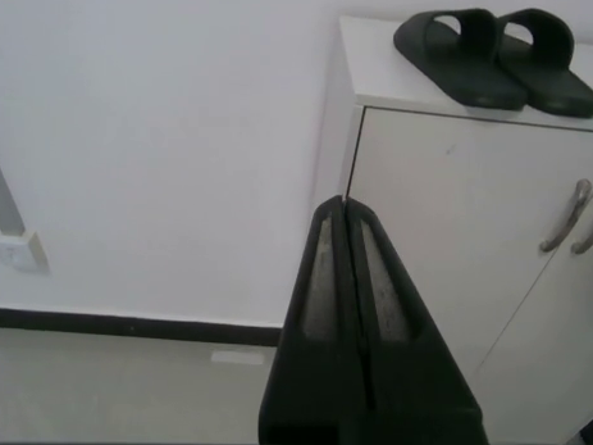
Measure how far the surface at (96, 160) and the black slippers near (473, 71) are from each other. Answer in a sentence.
The surface at (96, 160) and the black slippers near (473, 71) are 47.9 centimetres apart.
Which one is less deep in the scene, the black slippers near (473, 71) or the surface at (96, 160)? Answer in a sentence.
In this photo, of the black slippers near (473, 71) and the surface at (96, 160), the one closer to the camera is the black slippers near (473, 71).
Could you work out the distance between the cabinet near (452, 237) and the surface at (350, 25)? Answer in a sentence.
The 3D distance between the cabinet near (452, 237) and the surface at (350, 25) comes to 24.1 centimetres.
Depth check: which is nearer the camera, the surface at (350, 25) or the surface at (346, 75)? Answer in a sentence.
Between the surface at (346, 75) and the surface at (350, 25), the nearer to the camera turns out to be the surface at (346, 75).
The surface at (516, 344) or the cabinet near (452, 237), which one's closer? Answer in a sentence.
Between the surface at (516, 344) and the cabinet near (452, 237), the nearer to the camera turns out to be the cabinet near (452, 237).
